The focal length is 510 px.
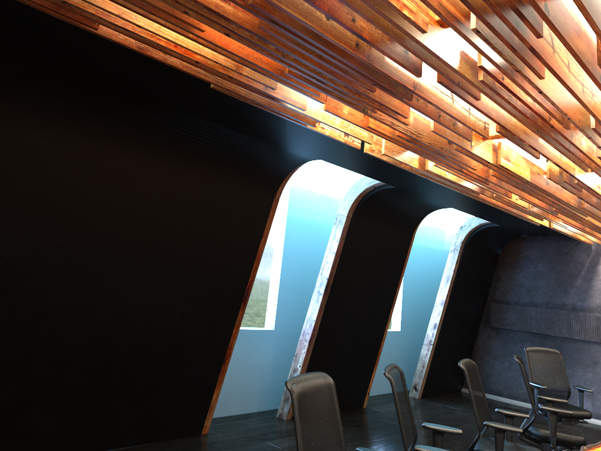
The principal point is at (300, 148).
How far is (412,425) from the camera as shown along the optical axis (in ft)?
12.6

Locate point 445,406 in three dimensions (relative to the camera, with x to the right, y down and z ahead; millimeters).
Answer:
(2428, 4307, 8603)

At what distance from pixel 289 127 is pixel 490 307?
7570 mm

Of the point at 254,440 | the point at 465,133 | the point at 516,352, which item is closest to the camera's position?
the point at 465,133

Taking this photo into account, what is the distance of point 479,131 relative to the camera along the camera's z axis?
3.67 meters

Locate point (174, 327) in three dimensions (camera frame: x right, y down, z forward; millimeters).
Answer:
(-1278, 1809, 5200)

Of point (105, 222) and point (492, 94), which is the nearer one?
point (492, 94)

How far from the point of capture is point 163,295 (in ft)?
16.6

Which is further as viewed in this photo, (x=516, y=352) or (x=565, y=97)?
(x=516, y=352)

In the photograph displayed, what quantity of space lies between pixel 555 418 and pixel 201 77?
15.8ft

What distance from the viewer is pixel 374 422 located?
277 inches

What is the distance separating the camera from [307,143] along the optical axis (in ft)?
16.2

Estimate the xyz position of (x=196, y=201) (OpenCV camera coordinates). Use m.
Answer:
(-1.04, 0.53, 5.14)

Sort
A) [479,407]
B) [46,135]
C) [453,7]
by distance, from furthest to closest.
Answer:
[479,407] → [46,135] → [453,7]

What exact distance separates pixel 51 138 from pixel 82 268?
1168mm

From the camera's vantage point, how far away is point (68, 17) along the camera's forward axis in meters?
2.57

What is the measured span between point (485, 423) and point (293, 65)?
133 inches

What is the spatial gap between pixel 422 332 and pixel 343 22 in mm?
9106

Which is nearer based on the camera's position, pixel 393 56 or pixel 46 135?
pixel 393 56

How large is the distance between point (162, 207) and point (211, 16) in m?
2.88

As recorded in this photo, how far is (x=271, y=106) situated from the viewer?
11.9ft

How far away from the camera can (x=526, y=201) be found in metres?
5.92

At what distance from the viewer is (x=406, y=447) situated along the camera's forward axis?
339 cm
